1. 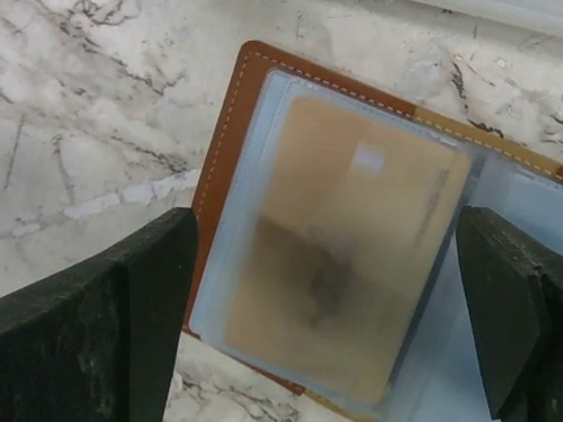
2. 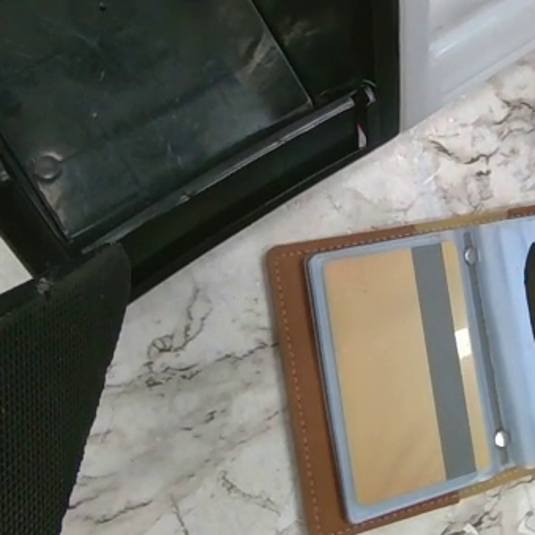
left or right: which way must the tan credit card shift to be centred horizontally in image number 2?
left
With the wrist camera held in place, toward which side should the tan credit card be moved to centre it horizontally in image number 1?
left
